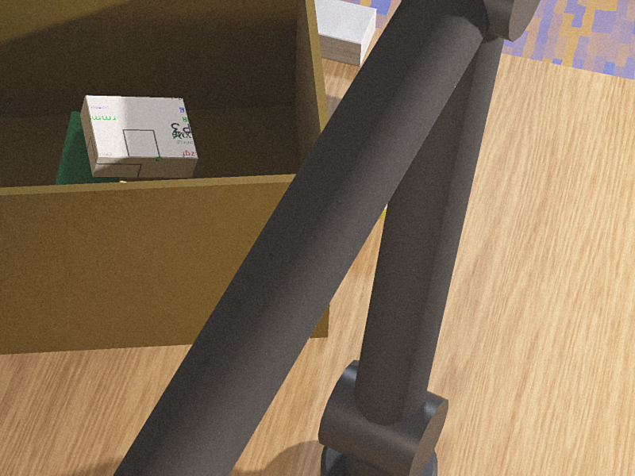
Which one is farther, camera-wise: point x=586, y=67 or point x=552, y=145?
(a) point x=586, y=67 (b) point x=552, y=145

(a)

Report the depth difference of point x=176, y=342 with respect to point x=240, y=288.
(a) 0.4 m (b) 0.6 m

(b)

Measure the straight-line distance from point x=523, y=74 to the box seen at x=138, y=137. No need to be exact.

0.5 m

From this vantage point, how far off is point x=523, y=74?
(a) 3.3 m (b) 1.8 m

(b)

